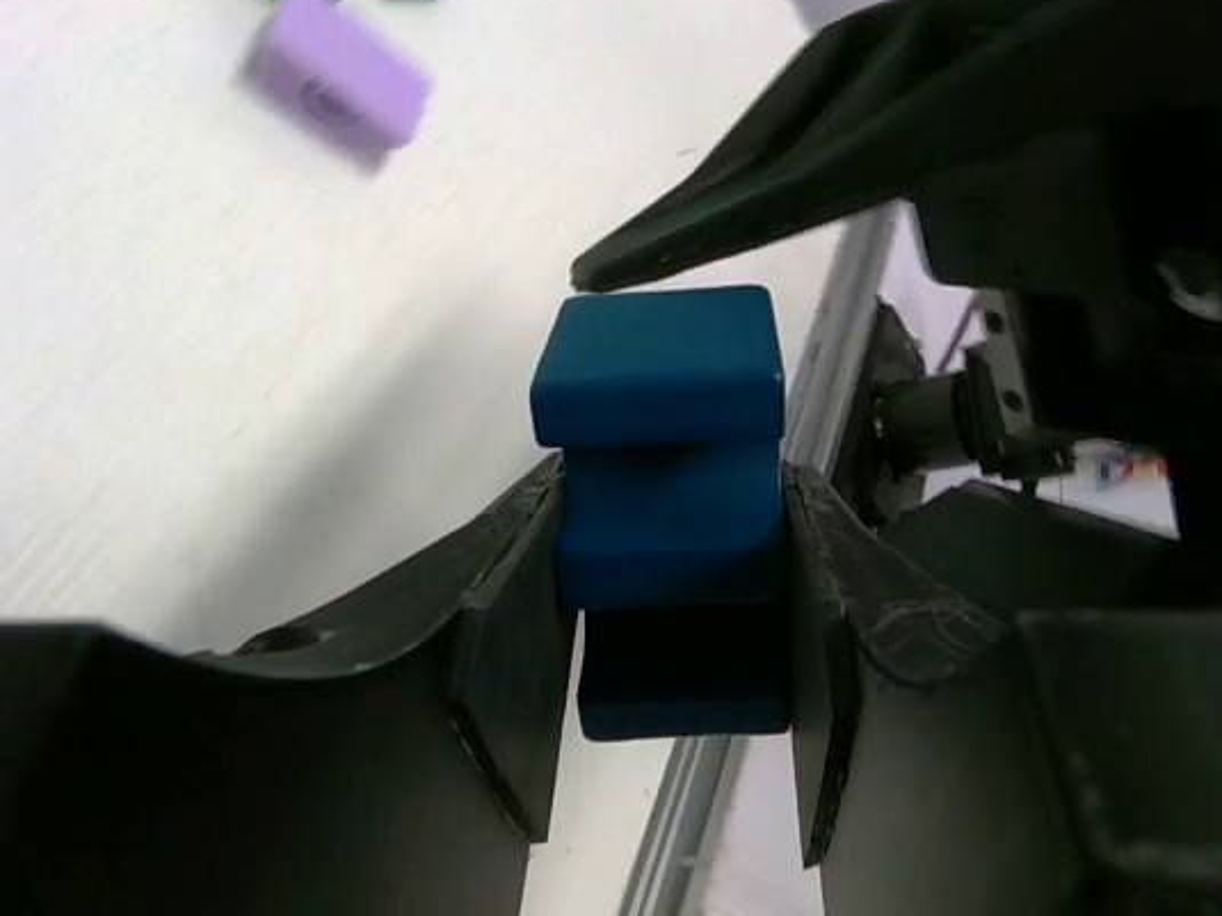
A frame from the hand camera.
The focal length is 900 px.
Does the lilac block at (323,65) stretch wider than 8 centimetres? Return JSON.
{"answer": false}
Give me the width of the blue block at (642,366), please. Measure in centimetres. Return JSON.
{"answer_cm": 3.1}
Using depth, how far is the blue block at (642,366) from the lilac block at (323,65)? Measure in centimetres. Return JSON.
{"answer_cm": 21.9}
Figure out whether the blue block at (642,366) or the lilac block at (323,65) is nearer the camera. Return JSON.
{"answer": "blue block"}
